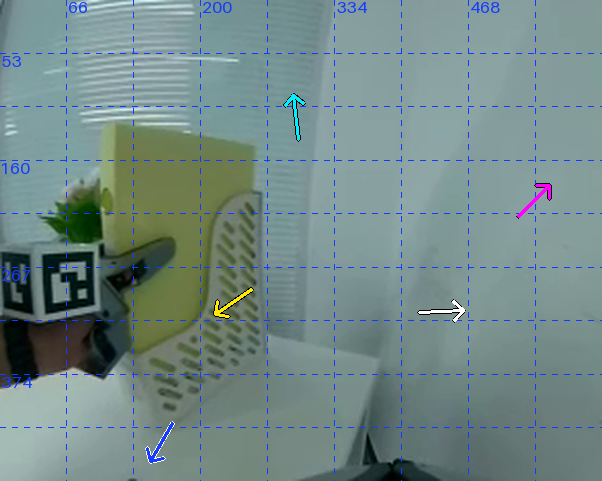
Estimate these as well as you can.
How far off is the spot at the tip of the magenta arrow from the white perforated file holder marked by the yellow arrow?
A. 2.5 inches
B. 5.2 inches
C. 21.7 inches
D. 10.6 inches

C. 21.7 inches

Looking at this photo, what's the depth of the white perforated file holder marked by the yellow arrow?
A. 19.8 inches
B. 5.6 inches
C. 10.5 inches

A. 19.8 inches

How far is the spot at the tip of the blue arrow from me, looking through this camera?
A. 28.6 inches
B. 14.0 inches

B. 14.0 inches

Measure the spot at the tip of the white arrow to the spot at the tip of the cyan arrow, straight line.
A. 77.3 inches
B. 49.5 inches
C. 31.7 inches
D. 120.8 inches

C. 31.7 inches

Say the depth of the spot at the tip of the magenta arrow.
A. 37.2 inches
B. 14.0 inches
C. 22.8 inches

B. 14.0 inches

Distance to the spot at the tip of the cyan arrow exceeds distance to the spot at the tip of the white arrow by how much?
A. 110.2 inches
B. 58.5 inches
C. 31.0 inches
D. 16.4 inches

D. 16.4 inches

